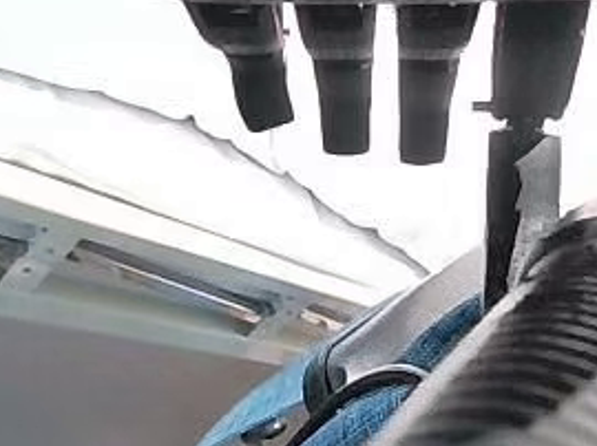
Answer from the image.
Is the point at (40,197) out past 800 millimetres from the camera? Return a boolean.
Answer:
false
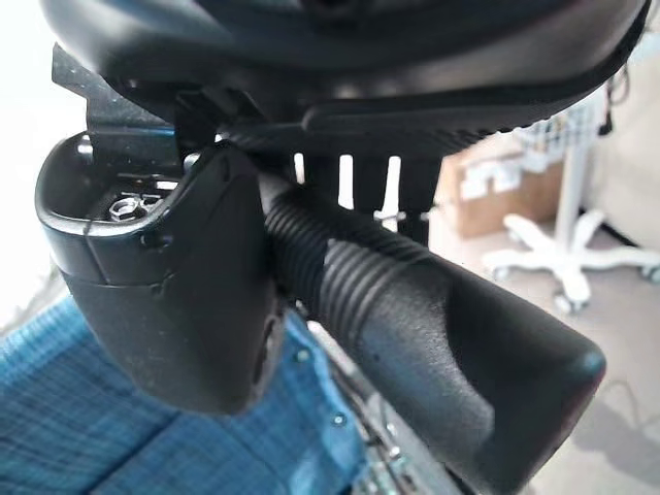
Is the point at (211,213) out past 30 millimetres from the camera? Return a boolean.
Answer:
true
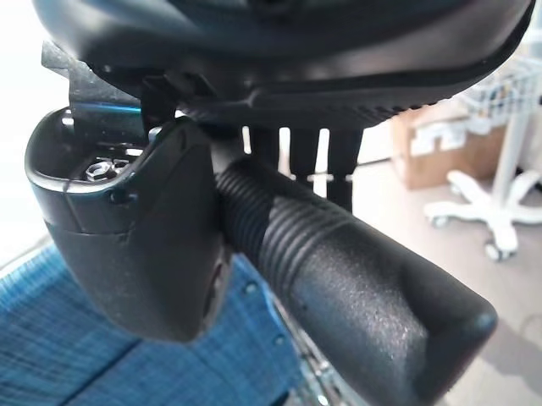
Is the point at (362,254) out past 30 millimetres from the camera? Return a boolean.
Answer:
true
